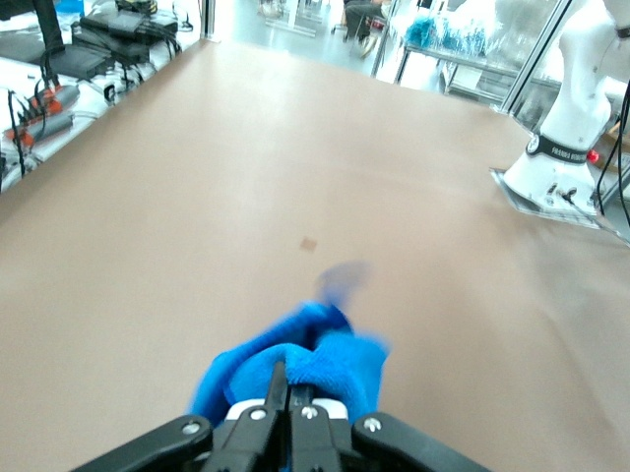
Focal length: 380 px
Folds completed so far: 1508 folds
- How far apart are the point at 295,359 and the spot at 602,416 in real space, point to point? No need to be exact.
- 54 cm
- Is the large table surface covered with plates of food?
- No, it isn't.
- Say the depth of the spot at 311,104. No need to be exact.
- 111 cm
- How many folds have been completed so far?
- 1508 folds
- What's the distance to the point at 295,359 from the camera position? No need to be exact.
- 15 cm
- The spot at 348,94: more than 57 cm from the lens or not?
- yes
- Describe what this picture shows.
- A black gripper holds a bright blue cloth-like item over a large, mostly bare brown table, with a white robot arm at the right and cables and equipment at the upper left.
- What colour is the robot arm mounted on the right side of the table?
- The robot arm is white with a black band.
